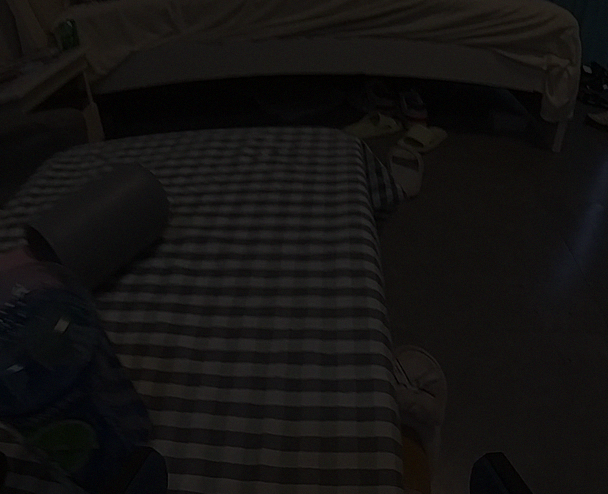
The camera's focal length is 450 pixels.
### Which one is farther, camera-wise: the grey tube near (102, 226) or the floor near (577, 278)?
The floor.

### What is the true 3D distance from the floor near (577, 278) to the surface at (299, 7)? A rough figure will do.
1.24 m.

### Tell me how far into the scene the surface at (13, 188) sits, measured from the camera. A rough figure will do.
0.91 m.

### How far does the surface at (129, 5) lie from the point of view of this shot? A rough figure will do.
1.43 m.

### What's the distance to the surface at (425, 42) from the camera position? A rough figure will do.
1.46 m.

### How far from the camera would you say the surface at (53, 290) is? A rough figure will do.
0.17 m.

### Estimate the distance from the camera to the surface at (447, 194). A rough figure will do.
1.38 m.

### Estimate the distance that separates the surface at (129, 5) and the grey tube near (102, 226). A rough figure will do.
1.53 m.

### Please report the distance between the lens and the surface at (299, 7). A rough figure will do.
1.44 m.

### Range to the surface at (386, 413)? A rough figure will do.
0.23 m.

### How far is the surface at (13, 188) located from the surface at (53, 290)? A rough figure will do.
0.96 m.

